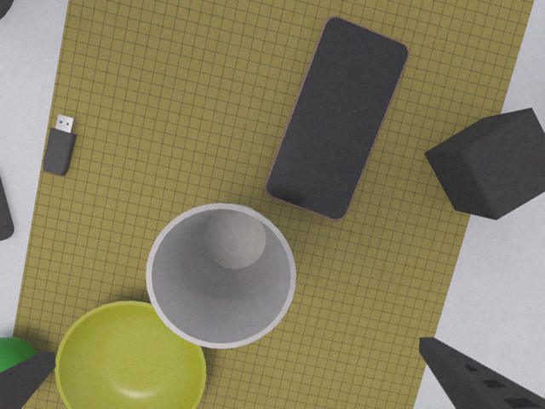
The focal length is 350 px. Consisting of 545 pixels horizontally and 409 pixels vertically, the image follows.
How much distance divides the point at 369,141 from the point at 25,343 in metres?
0.32

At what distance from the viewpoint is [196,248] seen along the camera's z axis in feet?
0.90

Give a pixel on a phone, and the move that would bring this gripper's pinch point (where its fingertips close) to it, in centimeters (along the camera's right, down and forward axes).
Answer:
(335,118), offset (6.1, -11.1, 18.1)

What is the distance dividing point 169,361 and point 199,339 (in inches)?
5.22

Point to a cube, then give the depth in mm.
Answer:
(492, 164), 243 mm

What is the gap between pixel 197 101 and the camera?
0.29 metres

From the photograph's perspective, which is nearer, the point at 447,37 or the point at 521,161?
the point at 521,161

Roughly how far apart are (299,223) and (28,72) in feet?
0.81

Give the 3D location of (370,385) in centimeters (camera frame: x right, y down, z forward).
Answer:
(8.8, 16.3, 31.9)

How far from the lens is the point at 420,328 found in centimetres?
31.5

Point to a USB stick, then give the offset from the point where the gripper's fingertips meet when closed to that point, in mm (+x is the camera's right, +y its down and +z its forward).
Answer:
[60,146], offset (-158, -88, 176)

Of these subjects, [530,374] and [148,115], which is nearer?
[148,115]

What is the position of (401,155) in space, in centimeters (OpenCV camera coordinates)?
(10.8, -4.1, 29.7)

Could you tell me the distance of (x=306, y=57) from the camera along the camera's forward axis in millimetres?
286

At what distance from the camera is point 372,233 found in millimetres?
304

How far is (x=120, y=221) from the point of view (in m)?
0.30

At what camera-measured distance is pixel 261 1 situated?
0.918 feet

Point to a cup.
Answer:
[220,275]

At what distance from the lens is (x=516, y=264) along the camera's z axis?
312 mm

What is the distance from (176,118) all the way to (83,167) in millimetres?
87

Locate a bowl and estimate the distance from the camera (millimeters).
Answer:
(128, 361), 305 millimeters

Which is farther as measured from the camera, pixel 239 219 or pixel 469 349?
pixel 469 349
